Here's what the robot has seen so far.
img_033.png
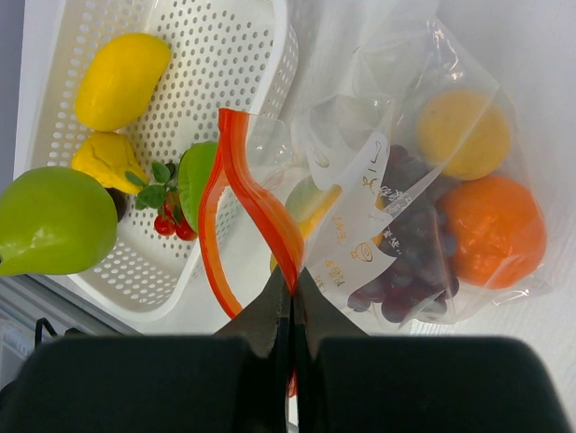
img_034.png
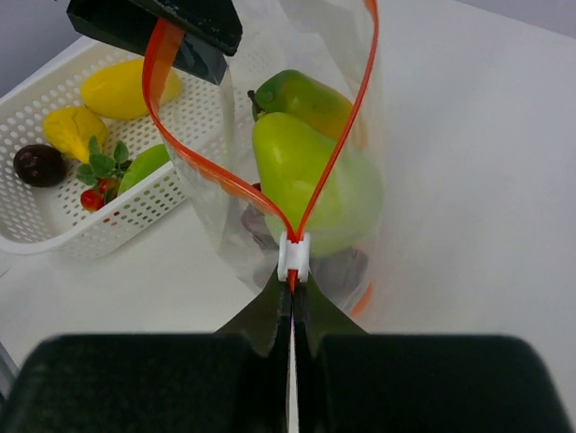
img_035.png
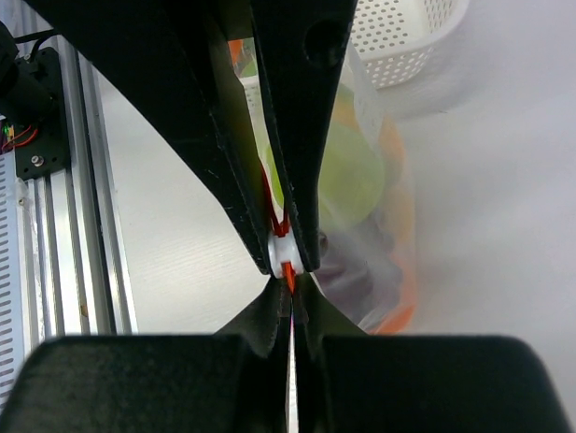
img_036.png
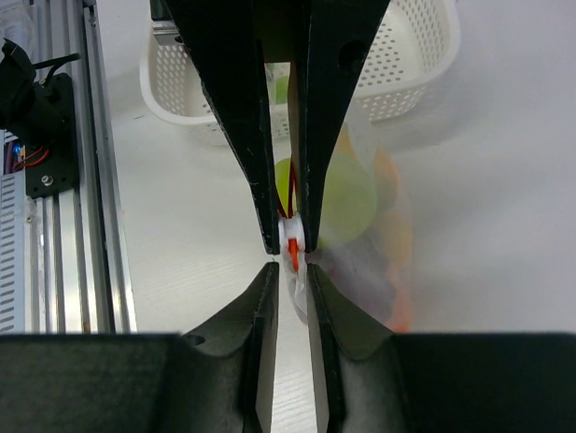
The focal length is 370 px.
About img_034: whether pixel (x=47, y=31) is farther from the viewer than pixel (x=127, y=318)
Yes.

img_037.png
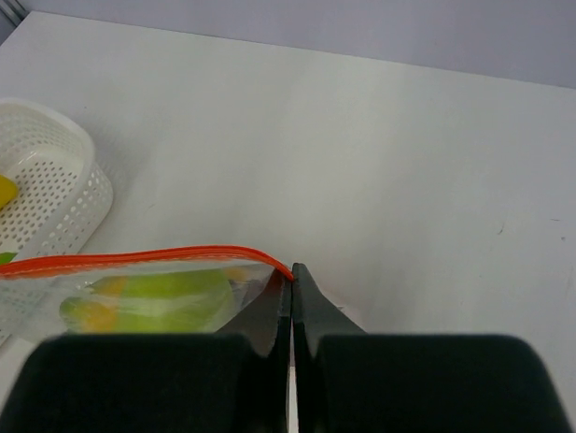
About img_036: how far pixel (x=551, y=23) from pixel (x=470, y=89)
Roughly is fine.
Straight-line distance, pixel (x=551, y=23) to pixel (x=470, y=89): 147 millimeters.

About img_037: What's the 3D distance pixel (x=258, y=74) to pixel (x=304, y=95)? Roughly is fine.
The 3D distance between pixel (x=258, y=74) and pixel (x=304, y=95) comes to 88 millimeters.

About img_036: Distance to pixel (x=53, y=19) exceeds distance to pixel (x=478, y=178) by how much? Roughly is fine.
From the camera, pixel (x=53, y=19) is more distant than pixel (x=478, y=178) by 213 millimeters.

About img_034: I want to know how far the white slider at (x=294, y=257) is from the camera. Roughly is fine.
Measured from the camera, the white slider at (x=294, y=257) is 123 millimeters away.

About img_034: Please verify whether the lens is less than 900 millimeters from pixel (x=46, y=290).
Yes.

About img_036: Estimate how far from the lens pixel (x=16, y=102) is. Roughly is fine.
The depth of pixel (x=16, y=102) is 430 millimeters.

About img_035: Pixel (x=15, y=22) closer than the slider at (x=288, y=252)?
No.

